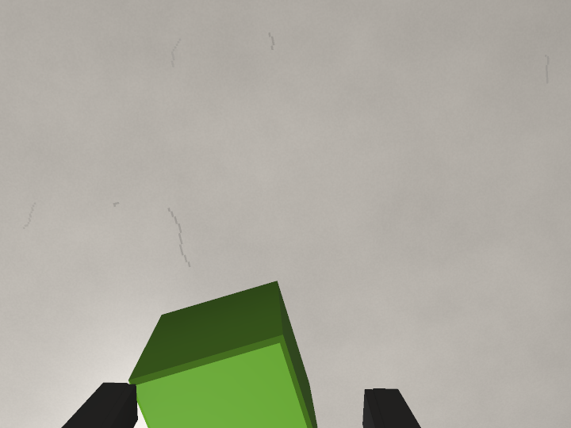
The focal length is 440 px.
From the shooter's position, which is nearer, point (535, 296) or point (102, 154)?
point (102, 154)

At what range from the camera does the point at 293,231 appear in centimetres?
17.0

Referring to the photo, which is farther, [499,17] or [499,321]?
[499,321]

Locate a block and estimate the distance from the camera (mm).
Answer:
[225, 366], 128 mm

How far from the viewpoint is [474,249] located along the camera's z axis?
0.577 ft

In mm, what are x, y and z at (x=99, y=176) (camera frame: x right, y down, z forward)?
(-69, -14, 162)

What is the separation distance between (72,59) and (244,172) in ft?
0.234

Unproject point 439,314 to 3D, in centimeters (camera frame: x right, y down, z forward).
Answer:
(6.4, 4.1, 18.1)

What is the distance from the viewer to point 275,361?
12.9 centimetres

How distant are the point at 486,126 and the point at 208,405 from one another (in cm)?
13.8

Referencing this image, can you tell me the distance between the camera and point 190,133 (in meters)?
0.160

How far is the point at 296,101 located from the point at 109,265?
9.4 cm

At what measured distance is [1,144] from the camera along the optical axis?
0.516 ft

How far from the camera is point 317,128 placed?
162 millimetres

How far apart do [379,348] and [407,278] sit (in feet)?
0.105

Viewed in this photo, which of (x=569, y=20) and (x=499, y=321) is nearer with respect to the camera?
(x=569, y=20)

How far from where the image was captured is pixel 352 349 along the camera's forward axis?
182 millimetres

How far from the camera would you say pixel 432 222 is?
0.566 feet
